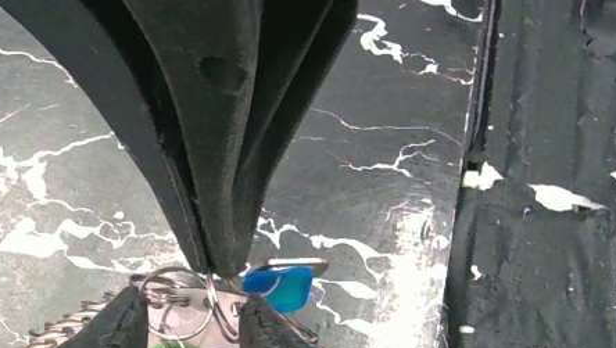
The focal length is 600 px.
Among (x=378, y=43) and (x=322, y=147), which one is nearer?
(x=322, y=147)

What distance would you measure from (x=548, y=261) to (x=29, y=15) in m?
0.243

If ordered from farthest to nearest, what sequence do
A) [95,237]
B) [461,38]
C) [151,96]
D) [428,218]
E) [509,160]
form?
[461,38], [509,160], [428,218], [95,237], [151,96]

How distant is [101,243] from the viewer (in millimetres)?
256

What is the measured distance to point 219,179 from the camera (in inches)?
4.93

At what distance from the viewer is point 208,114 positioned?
110 millimetres

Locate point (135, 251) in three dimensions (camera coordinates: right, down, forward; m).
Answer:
(-0.076, 0.034, 0.256)

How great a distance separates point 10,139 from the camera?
27.3 cm

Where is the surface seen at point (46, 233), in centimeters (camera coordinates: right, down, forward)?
(-11.8, 2.6, 25.5)

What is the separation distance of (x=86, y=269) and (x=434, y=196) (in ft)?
0.520

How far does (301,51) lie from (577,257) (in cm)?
19.6

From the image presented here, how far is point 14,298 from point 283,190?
129 mm

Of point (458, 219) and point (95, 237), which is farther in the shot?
point (458, 219)

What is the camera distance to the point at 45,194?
0.863 feet

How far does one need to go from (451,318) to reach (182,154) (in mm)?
171

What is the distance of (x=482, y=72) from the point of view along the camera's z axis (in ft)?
1.035

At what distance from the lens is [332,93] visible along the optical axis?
30.1 centimetres

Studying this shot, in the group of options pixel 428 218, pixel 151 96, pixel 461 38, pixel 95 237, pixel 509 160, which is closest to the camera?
pixel 151 96

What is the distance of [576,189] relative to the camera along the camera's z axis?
29.3 cm

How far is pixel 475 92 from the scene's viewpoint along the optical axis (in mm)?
309

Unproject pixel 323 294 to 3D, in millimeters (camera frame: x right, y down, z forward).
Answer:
(6, 51, 257)

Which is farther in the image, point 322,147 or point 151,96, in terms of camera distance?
point 322,147

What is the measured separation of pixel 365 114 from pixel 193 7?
0.217 meters
